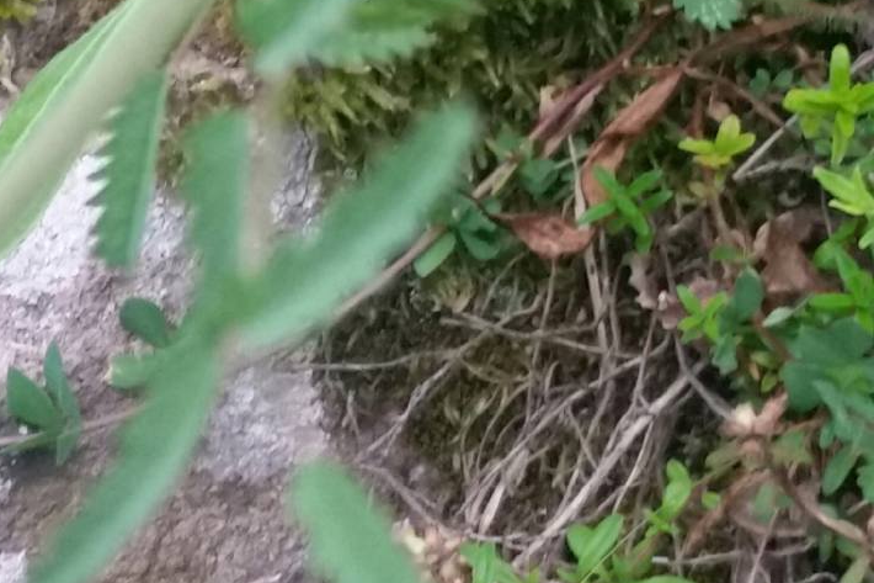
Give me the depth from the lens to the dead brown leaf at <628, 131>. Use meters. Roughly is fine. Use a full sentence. From where the picture was taken, the dead brown leaf at <628, 131> is about 0.24 m away.
